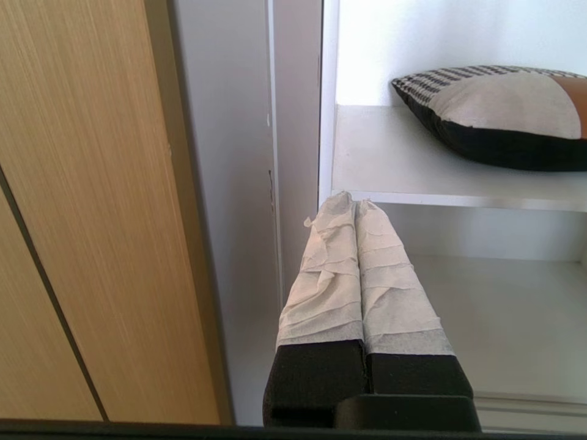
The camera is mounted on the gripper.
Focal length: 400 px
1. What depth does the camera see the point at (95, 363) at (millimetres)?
approx. 462 mm
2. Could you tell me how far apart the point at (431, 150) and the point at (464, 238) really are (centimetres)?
approx. 47 cm
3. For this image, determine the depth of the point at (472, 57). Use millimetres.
approx. 844 mm
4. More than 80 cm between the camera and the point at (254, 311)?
no
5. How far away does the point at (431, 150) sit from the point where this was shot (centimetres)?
approx. 68 cm
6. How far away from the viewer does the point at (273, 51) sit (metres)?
approx. 0.38 m
